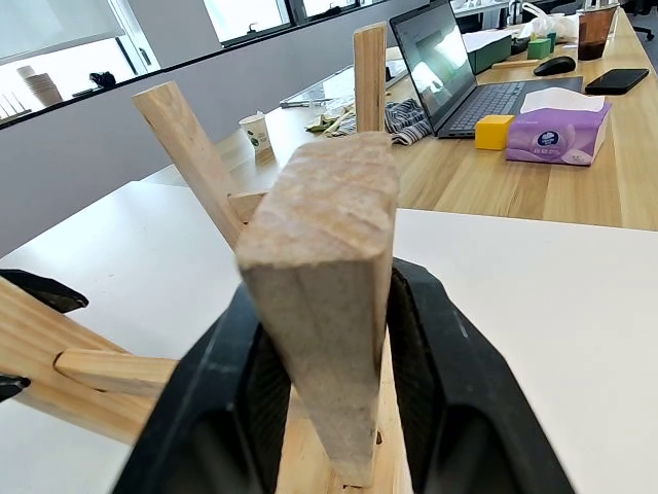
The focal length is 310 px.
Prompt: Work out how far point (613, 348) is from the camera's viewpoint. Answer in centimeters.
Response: 23.0 cm

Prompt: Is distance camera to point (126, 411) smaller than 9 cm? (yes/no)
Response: no

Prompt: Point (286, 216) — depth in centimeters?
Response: 6.3 cm

